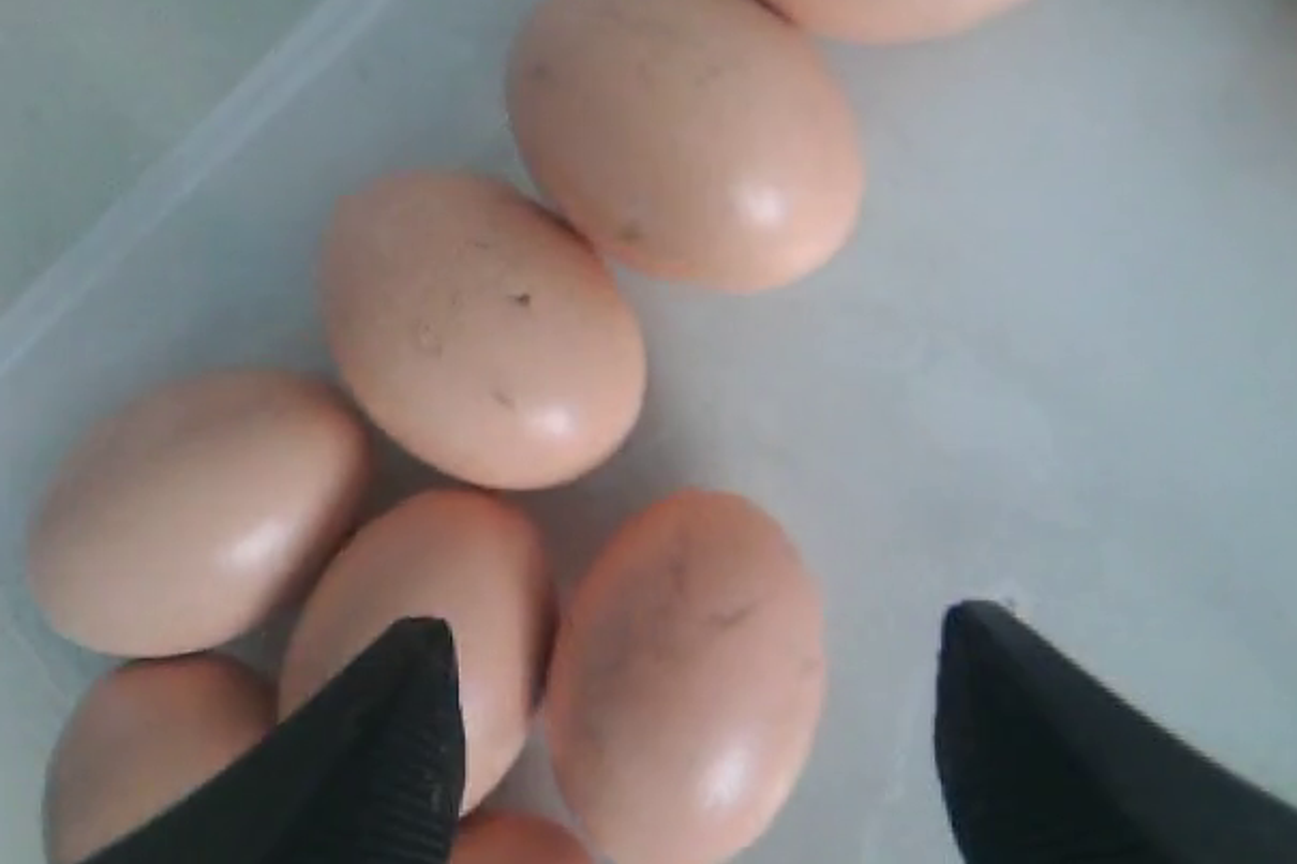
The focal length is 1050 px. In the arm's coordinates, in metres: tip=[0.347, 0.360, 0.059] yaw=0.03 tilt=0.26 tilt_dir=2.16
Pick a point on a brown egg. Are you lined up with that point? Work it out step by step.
Brown egg: at (682, 123)
Going straight down, the gripper lands at: (725, 585)
Offset right in the picture: about -0.008 m
Offset up in the picture: about 0.067 m
Picture right, in the arm's axes = (cos(yaw), sin(yaw)) = (cos(0.03), sin(0.03)) = (1.000, 0.030)
Picture up, in the arm's axes = (-sin(yaw), cos(yaw)) = (-0.030, 1.000)
Move = offset right * picture right + offset up * picture up = -0.008 * (1.000, 0.030) + 0.067 * (-0.030, 1.000) = (-0.010, 0.067) m
New position = tip + move = (0.347, 0.360) + (-0.010, 0.067) = (0.337, 0.427) m
Distance to move = sqrt((-0.010)^2 + 0.067^2) = 0.068 m
Lined up (within 0.02 m)? 0.068 >= 0.02, so no
